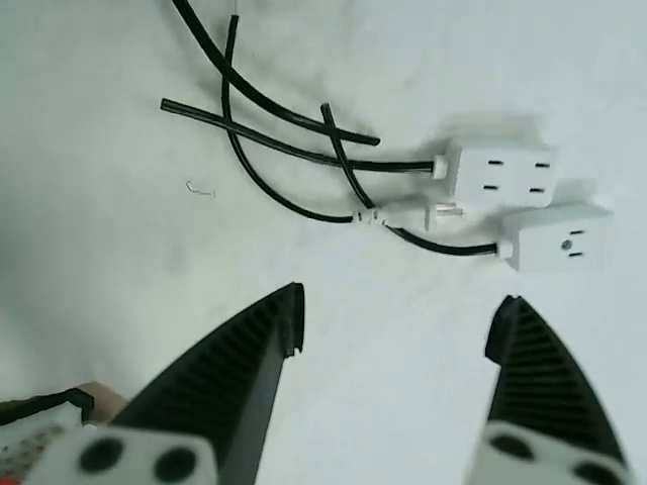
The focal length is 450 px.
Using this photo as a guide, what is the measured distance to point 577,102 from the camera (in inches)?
8.65

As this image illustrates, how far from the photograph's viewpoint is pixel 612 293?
0.258 m

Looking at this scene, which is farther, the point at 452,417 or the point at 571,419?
the point at 452,417

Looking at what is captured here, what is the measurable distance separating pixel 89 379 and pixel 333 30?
22.3cm

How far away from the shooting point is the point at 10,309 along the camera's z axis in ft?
0.771

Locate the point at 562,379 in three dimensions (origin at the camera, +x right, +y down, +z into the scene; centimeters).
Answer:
(4.6, 2.7, 9.1)

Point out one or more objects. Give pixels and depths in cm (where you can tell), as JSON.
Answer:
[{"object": "loose plug", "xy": [445, 209], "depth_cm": 21.6}, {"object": "double outlet", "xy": [500, 171], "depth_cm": 20.9}, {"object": "single outlet", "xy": [556, 241], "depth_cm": 22.5}, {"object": "small wire scrap", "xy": [201, 193]}]

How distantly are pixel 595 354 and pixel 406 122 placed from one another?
181mm

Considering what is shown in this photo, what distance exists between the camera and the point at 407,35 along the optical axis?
0.668 feet

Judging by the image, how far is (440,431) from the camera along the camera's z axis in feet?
0.936

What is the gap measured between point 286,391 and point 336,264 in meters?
0.086

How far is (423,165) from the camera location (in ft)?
0.706

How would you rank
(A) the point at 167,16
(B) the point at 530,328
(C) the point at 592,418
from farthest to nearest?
(A) the point at 167,16 → (B) the point at 530,328 → (C) the point at 592,418

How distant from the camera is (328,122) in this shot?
20.3cm

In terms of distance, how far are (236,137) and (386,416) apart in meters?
0.186

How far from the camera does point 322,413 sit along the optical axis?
274 mm

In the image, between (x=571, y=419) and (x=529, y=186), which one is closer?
(x=571, y=419)

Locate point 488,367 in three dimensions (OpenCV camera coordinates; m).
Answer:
(0.091, 0.073, 0.270)
